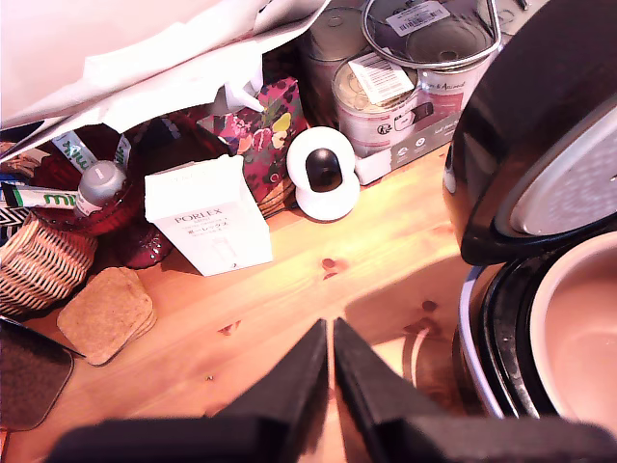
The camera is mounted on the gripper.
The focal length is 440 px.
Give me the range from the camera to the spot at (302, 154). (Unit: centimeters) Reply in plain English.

About 53 cm from the camera.

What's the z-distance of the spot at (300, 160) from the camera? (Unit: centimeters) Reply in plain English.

It's roughly 54 cm from the lens.

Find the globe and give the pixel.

I don't see a globe.

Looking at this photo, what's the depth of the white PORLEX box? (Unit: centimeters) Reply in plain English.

Close to 47 cm.

